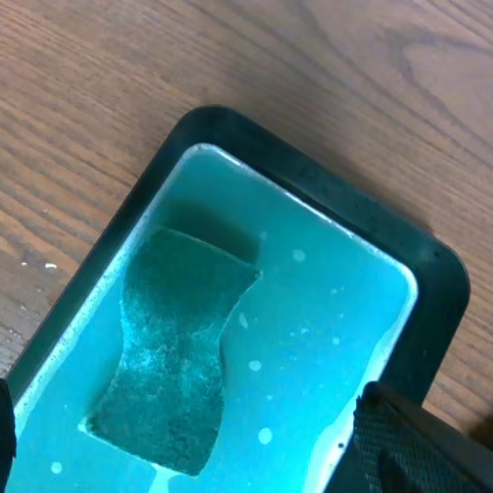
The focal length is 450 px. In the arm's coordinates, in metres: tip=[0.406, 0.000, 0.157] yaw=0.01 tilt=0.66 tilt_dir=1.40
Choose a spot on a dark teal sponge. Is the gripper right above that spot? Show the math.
Dark teal sponge: at (171, 341)
Spot straight below the gripper: (147, 362)
Error right in the image ≈ 0.011 m
Error up in the image ≈ 0.011 m
Image right, in the arm's axes = (cos(yaw), sin(yaw)) = (cos(0.01), sin(0.01)) = (1.000, 0.010)
Image up, in the arm's axes = (-sin(yaw), cos(yaw)) = (-0.010, 1.000)
Move = error right · image right + error up · image up = 0.011 · (1.000, 0.010) + 0.011 · (-0.010, 1.000) = (0.011, 0.011) m
Goal = tip + move = (0.406, 0.000) + (0.011, 0.011) = (0.417, 0.011) m
Length of the move = √(0.011² + 0.011²) = 0.016 m
Lined up (within 0.02 m)? 0.016 < 0.02, so yes
